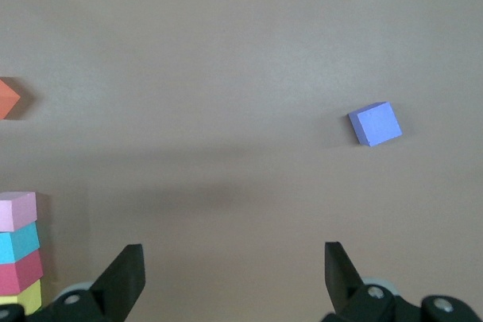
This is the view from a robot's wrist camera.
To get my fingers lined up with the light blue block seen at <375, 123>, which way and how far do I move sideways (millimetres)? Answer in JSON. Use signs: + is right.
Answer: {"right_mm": 215}
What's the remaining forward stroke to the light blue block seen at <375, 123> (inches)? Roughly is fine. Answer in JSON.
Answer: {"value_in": 14}
